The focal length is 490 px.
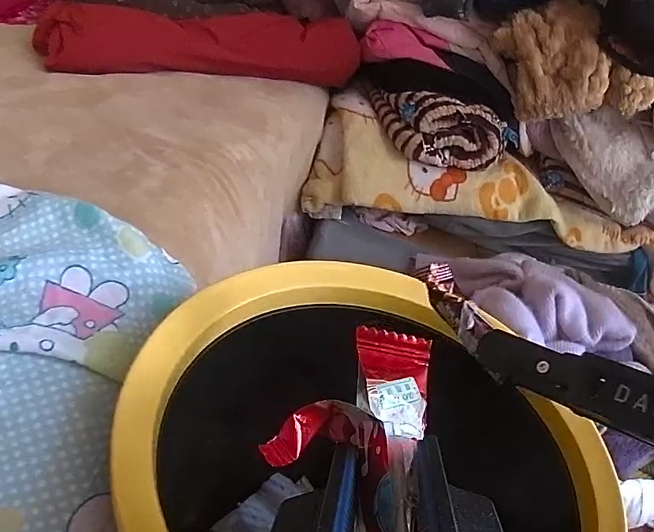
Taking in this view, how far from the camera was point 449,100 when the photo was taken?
0.717 meters

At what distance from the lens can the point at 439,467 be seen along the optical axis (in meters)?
0.098

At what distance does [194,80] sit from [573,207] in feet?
2.120

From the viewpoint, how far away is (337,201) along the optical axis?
0.780 meters

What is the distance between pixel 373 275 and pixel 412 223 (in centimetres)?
50.5

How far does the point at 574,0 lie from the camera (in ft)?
2.061

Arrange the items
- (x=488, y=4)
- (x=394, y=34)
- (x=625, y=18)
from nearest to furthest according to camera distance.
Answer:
(x=625, y=18)
(x=488, y=4)
(x=394, y=34)

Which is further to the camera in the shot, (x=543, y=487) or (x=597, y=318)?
(x=597, y=318)

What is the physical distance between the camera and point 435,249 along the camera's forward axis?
82.9 cm

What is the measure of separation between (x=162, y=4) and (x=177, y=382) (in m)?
0.672

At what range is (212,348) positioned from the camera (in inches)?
9.91

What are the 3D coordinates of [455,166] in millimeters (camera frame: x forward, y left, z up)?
(754, -202, 165)

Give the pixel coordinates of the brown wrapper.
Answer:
[444, 291]

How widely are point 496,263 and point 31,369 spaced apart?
0.646m

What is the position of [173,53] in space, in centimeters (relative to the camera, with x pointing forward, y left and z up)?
(64.2, 22.8, 31.7)

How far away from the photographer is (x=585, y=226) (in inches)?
30.30

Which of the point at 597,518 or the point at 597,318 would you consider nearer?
the point at 597,518

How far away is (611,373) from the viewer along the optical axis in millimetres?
131
